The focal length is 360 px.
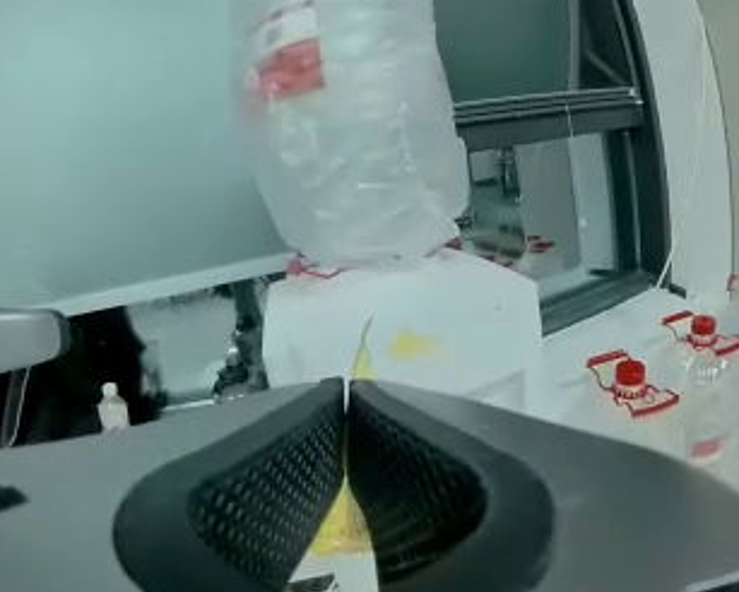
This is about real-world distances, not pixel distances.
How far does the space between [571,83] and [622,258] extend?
82.8 centimetres

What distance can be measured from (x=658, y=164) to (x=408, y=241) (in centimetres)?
141.9

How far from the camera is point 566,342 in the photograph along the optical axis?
118.8 centimetres

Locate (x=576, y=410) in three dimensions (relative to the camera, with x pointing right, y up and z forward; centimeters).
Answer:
(52.3, -31.1, 89.4)

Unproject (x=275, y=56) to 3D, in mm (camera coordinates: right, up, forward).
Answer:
(-103, 258, 329)

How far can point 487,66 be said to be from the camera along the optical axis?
1067 millimetres

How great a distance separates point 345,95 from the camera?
1.069ft

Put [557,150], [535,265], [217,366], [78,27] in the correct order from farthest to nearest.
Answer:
1. [535,265]
2. [557,150]
3. [217,366]
4. [78,27]

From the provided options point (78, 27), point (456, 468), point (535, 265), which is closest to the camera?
point (456, 468)

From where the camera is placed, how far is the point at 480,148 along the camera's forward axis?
976 millimetres

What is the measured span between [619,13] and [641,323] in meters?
1.18

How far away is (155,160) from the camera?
2.766ft

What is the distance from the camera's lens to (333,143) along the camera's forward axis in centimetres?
33.5

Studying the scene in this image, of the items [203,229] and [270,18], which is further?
[203,229]

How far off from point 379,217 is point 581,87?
151.6 cm

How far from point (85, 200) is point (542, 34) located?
5.530ft

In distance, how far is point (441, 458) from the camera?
0.09 m

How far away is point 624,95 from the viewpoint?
3.507 ft

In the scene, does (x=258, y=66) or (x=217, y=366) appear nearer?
(x=258, y=66)

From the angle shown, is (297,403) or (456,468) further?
(297,403)

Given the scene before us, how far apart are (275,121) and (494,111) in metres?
0.85

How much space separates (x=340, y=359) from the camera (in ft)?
1.23

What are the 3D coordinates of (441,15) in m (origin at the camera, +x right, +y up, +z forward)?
(0.261, 0.910, 0.960)
